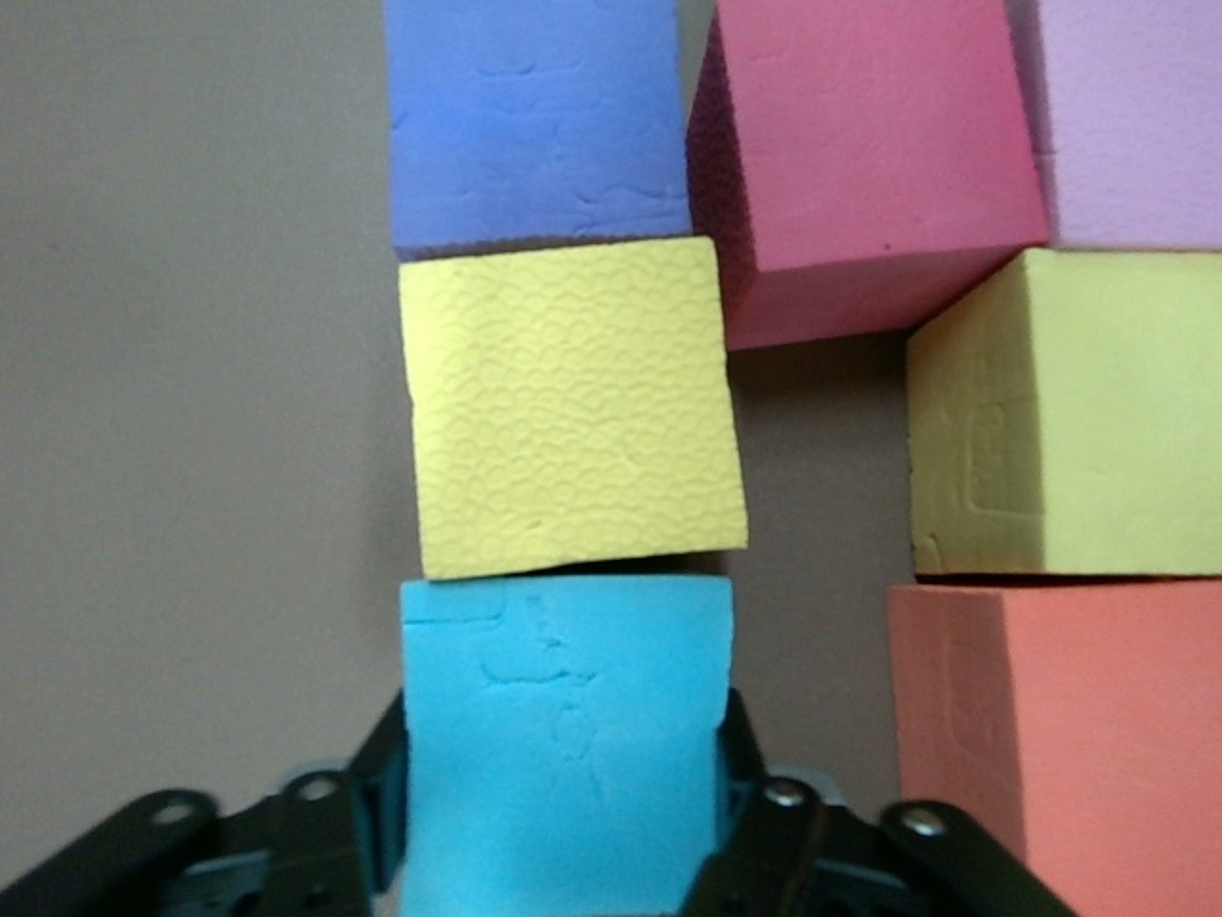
**In the frame, which way do you look from the yellow block at (575, 421) to find the light blue block at (566, 696): down or up?**
Down.

**To reach the orange block at (1058, 707), which way would the yellow block at (575, 421) need to slide across the image, right or left?**
Right.

**Would a person carrying the orange block at (1058, 707) over to the light blue block at (566, 696) have to move it toward the right or the left side of the photo?**
Left.

**Quick check: is the yellow block at (575, 421) less than 0.09 m wide? (Y/N)**
Y.

**In the image, is the orange block at (1058, 707) up or down from the yellow block at (575, 421)?**
Down.

